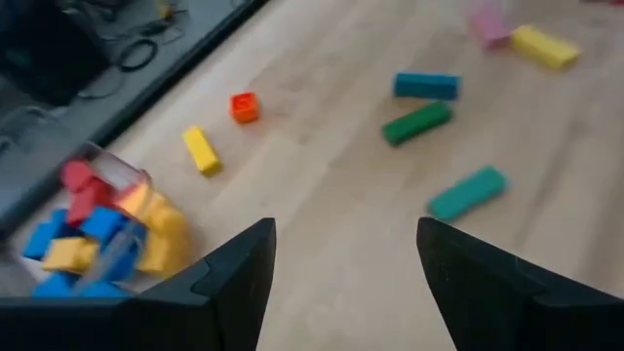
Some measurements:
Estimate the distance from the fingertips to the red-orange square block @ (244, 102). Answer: ~33.6 cm
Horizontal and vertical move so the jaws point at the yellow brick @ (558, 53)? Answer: right: 26.2 cm, then up: 6.8 cm
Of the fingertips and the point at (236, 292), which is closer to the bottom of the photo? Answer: the point at (236, 292)
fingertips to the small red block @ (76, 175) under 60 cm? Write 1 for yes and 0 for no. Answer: 1
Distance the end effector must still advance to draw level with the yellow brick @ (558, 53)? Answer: ~28.1 cm
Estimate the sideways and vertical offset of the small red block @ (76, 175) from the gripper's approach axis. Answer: left: 30.1 cm, then down: 7.2 cm
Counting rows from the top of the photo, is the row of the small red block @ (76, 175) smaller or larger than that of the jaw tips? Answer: smaller
